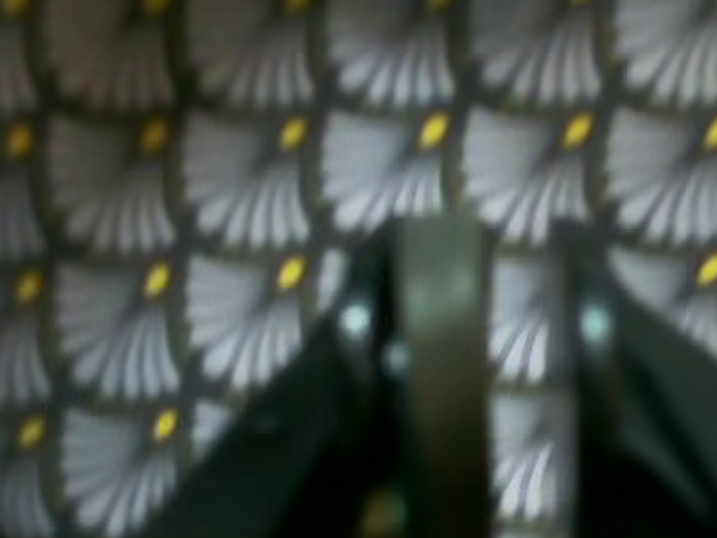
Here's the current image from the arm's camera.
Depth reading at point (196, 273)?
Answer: ~20.8 centimetres.
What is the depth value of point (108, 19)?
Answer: ~21.3 centimetres.
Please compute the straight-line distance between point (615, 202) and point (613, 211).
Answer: ~0.2 centimetres.
